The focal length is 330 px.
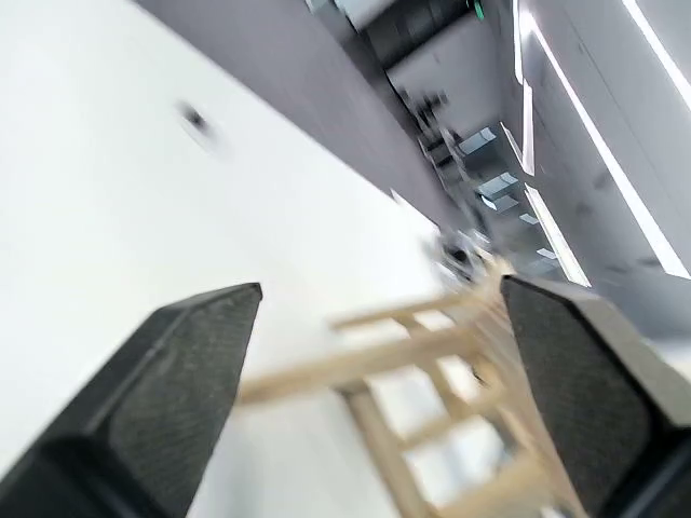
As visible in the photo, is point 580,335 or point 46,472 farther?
point 580,335

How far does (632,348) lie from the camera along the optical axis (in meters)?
0.058

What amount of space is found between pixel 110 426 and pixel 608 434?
0.261ft

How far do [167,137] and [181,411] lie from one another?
296mm

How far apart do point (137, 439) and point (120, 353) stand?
0.050ft

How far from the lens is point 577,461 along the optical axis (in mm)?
66

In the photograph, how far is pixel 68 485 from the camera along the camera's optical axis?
4.4cm

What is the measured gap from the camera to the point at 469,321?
19.5cm

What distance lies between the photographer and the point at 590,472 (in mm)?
61

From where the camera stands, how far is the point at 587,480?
6.2 centimetres

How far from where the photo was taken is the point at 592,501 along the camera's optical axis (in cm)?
6.0

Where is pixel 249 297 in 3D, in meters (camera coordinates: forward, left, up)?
(0.095, 0.032, -0.006)

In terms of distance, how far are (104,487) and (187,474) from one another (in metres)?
0.019

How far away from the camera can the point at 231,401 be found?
85mm

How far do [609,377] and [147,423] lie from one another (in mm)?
79

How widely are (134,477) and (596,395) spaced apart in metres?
0.079

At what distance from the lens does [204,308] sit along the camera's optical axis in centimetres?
7.0

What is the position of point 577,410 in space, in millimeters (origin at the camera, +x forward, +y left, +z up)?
(66, -44, -27)

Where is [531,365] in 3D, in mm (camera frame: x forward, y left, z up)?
(83, -44, -23)
